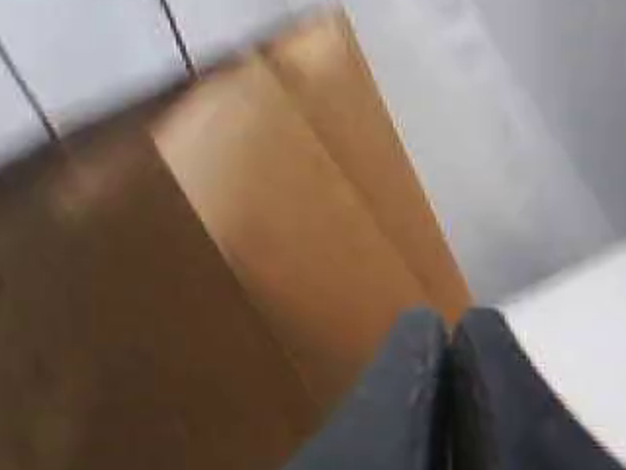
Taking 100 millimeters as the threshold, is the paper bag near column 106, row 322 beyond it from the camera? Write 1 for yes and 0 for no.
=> 1
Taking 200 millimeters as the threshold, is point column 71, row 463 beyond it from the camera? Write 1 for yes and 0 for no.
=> 1
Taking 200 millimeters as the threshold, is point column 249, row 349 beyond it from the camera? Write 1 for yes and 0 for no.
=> 1
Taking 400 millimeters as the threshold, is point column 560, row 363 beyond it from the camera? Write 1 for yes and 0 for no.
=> 1
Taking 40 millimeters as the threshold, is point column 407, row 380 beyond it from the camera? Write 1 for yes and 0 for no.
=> 1
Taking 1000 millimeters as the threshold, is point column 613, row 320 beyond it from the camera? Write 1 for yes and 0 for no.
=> 0
